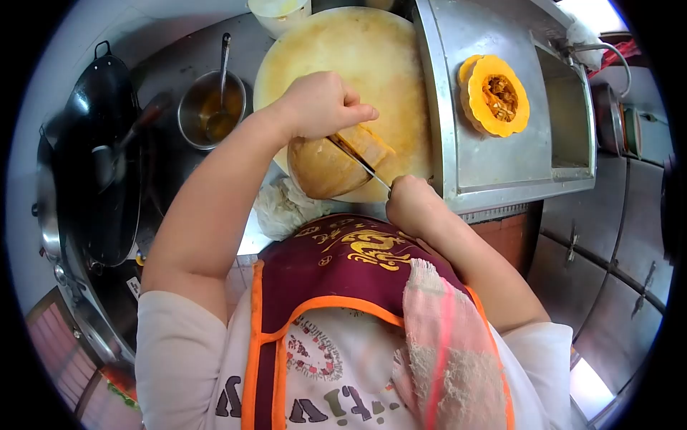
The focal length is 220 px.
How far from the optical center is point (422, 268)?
0.463ft

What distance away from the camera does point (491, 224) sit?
132.9 cm

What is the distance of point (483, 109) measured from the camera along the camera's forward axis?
28.7 centimetres

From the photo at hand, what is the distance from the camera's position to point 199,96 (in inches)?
13.68

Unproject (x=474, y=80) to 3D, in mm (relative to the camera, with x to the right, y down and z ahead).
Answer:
(218, -211, 271)

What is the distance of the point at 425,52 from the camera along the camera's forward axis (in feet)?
0.99

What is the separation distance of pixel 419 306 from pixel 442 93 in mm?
340

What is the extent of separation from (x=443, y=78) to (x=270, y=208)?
41.4cm

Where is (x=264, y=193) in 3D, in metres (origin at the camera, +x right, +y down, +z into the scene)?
(-0.162, -0.032, 0.438)

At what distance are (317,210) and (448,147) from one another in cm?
28.9

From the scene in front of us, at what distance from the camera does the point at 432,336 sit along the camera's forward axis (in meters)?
0.12

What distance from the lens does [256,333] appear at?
5.48 inches

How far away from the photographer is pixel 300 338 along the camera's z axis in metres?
0.14

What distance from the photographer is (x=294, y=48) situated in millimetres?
318

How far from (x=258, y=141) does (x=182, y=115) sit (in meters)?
0.34

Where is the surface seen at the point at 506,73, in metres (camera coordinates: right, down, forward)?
(0.302, -0.249, 0.263)

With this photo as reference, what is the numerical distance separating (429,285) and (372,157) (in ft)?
0.59
